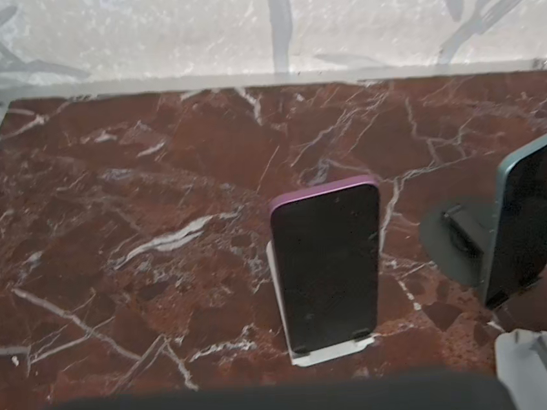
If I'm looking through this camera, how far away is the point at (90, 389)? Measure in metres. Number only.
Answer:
0.358
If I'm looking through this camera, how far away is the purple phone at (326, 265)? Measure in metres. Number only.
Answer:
0.290
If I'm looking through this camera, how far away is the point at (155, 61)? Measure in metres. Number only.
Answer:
0.539
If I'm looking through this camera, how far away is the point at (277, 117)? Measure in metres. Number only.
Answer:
0.489
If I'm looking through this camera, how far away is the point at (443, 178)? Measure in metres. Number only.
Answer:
0.434
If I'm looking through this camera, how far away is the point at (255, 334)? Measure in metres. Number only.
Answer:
0.371
